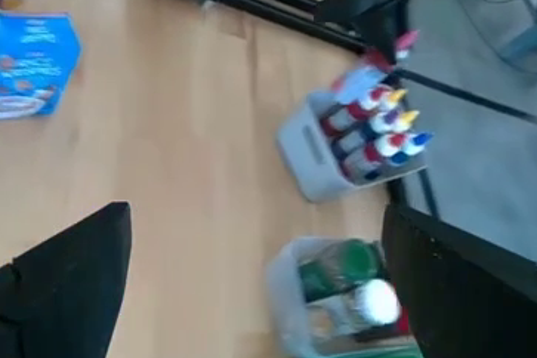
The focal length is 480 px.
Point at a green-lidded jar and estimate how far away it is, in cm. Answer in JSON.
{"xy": [342, 265], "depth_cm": 50.0}
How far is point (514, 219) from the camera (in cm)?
242.0
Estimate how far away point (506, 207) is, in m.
2.440
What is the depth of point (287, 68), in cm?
76.2
